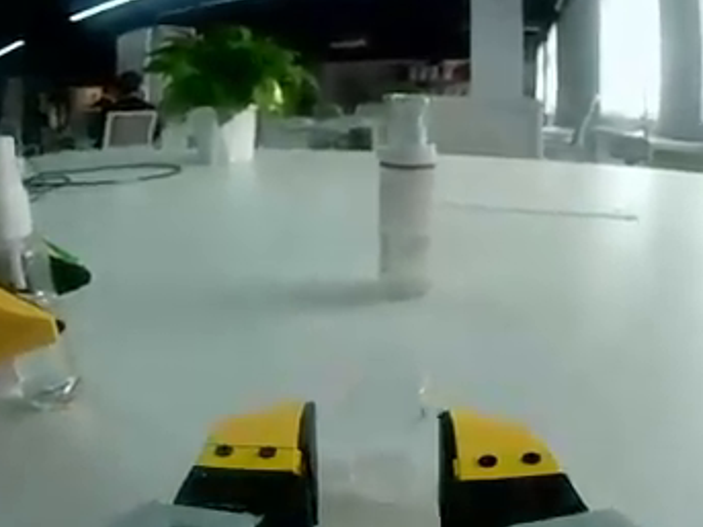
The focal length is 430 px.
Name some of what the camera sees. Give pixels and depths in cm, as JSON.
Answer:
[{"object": "slim spray bottle", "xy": [406, 220], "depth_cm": 25.5}]

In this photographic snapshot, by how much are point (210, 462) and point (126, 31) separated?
5.794 meters

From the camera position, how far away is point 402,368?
0.195 m

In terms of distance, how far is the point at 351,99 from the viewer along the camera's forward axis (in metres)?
4.782

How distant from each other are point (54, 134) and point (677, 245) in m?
5.643

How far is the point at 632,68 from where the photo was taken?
242.1 centimetres

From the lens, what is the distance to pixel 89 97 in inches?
167.79

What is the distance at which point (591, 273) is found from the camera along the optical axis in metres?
0.292

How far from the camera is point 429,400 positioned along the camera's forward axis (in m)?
0.170

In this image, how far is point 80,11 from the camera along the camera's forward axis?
12.490 feet

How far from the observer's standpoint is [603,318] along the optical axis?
0.223m

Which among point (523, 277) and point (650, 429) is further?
point (523, 277)

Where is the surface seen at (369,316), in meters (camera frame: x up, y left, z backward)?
(-0.030, -0.010, -0.245)

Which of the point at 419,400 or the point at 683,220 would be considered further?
the point at 683,220

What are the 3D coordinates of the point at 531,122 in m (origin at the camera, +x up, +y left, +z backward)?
(0.381, -0.493, -1.073)

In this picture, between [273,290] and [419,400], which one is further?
[273,290]

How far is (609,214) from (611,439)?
419 millimetres

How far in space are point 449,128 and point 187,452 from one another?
1186 mm
